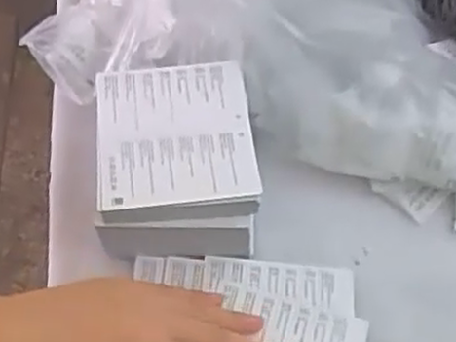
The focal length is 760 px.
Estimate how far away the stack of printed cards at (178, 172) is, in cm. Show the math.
Edges: (178, 66), (178, 256)
True size ≈ 11.7 cm
Size in the image = 256 - 66 = 190 px
Depth = focal length * true size / size in the image = 760 * 11.7 / 190 = 46.8 cm
